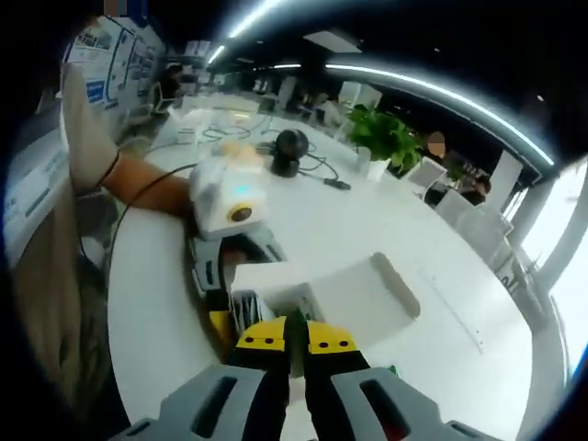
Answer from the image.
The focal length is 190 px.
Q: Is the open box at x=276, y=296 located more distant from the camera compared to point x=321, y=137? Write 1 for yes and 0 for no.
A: 0
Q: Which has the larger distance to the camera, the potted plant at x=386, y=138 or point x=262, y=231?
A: The potted plant at x=386, y=138.
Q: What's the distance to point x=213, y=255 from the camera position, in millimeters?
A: Roughly 192 millimeters.
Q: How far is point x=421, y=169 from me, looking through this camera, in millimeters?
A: Roughly 1441 millimeters.
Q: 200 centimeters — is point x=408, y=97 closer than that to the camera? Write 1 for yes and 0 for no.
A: 0
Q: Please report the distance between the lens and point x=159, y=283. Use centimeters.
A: About 19.1 centimeters.
